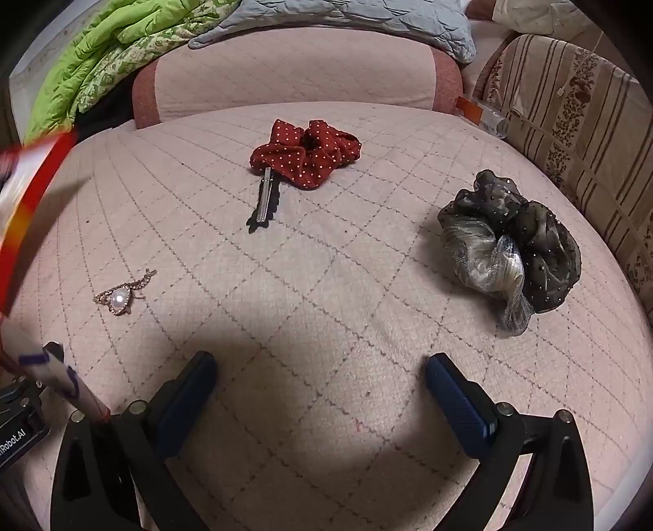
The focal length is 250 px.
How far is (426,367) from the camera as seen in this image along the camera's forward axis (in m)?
0.10

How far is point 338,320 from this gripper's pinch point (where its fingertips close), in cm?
1.8

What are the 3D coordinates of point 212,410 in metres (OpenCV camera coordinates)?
(-0.051, 0.060, 0.099)

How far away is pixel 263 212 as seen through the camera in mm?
179

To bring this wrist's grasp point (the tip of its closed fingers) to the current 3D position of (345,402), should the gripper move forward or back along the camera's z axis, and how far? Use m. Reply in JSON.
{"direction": "back", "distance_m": 0.026}

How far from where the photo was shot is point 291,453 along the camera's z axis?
0.290 feet

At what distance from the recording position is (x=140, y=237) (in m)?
0.18

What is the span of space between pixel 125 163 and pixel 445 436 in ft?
1.73

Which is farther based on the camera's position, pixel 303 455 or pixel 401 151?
pixel 401 151

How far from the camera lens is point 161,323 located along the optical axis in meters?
0.13

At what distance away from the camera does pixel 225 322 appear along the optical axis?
129 millimetres

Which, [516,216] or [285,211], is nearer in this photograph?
[516,216]

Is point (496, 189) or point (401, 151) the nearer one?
point (496, 189)

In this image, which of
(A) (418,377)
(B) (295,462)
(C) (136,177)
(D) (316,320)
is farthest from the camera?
(C) (136,177)

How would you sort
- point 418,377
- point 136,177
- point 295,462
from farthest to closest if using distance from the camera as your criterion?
point 136,177
point 418,377
point 295,462

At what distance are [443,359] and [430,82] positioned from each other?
59.0 centimetres

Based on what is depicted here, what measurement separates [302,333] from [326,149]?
163 millimetres

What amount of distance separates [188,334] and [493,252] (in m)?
0.17

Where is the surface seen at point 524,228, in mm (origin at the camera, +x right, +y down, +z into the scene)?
(105, -28, 97)

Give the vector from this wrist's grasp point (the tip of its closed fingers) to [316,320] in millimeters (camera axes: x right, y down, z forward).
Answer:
(-4, -16, 0)

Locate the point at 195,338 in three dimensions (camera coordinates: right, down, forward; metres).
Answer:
(-0.069, 0.031, 0.122)

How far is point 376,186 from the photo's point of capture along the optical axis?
0.677 feet

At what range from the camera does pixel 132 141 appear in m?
0.39

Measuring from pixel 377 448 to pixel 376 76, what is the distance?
589mm

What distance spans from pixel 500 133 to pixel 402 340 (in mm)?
534

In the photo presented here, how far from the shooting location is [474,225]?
11.5 cm

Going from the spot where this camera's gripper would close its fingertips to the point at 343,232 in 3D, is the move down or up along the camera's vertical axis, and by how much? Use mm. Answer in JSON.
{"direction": "up", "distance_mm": 71}
